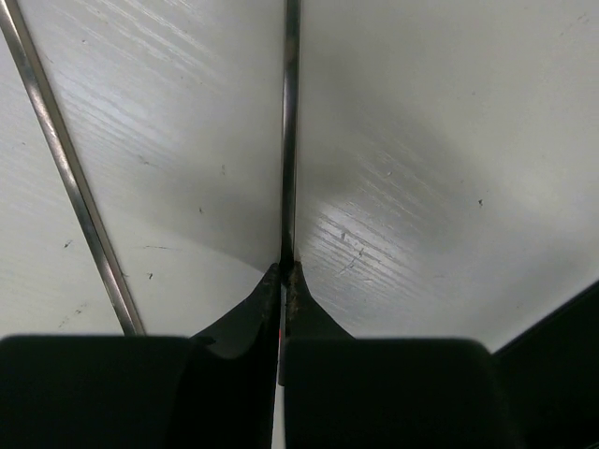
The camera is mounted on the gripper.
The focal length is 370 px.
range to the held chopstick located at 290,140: 11.9 centimetres
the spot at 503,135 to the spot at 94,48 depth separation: 2.1 centimetres
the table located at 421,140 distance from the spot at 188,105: 7.6 centimetres
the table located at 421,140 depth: 12.2 centimetres
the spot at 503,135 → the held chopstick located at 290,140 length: 7.1 centimetres
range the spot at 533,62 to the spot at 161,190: 12.5 centimetres
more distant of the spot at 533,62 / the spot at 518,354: the spot at 518,354
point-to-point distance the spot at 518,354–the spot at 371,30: 16.4 centimetres
